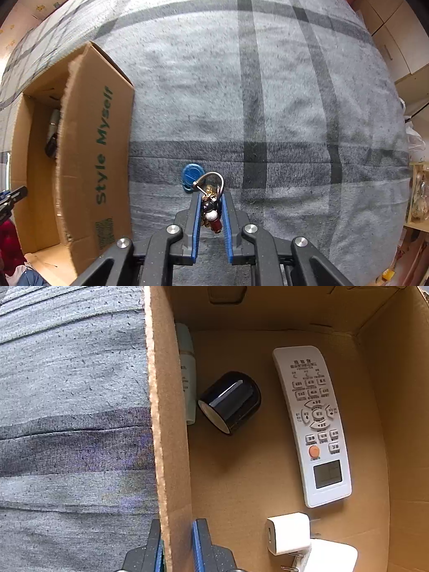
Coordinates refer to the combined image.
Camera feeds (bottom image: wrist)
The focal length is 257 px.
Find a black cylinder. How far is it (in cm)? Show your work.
Position in the image: (231, 401)
Endpoints: (214, 382), (247, 418)
Apparent span = √((247 - 214)² + (418 - 382)²) = 49 px
Physical span ≈ 3.6 cm
Distance from the camera = focal length × physical span / apparent span = 257 × 3.6 / 49 = 18.9 cm
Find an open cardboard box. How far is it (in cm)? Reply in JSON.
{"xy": [169, 423], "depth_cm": 11.0}
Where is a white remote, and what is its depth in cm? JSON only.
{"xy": [314, 428], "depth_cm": 18.2}
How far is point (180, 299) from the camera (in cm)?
16.6
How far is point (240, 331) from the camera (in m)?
0.210
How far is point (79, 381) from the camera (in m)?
0.221
